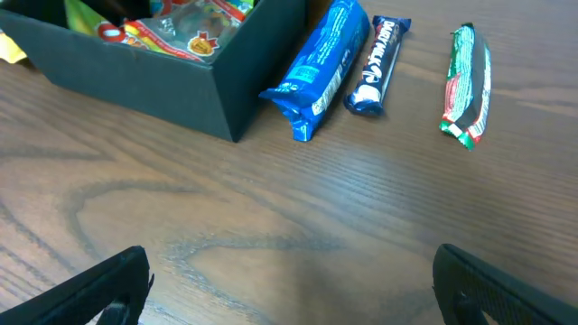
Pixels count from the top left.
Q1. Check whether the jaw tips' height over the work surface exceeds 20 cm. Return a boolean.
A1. False

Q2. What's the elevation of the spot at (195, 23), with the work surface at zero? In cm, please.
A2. 2.5

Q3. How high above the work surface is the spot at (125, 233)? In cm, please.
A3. 0.0

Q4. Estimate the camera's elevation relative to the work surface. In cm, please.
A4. 19.6

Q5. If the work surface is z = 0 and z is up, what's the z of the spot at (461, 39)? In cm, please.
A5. 2.1

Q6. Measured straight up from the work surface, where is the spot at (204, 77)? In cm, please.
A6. 7.3

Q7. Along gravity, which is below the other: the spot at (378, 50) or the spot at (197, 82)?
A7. spot at (378, 50)

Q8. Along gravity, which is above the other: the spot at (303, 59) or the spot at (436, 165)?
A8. spot at (303, 59)

